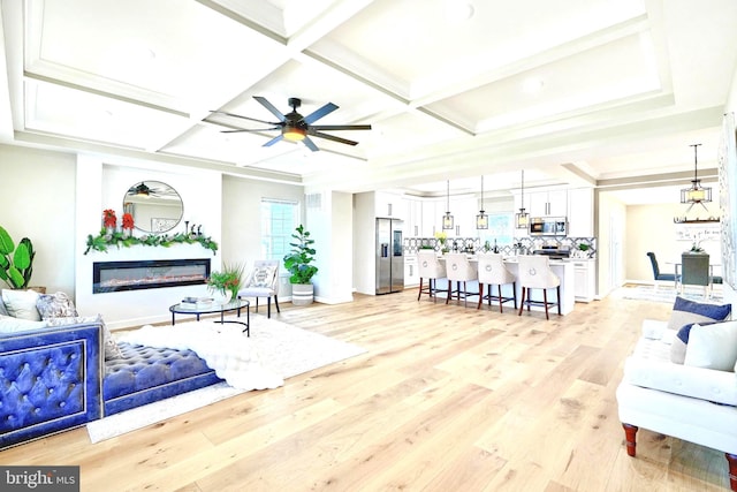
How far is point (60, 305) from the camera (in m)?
2.83
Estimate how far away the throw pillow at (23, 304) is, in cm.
274.6
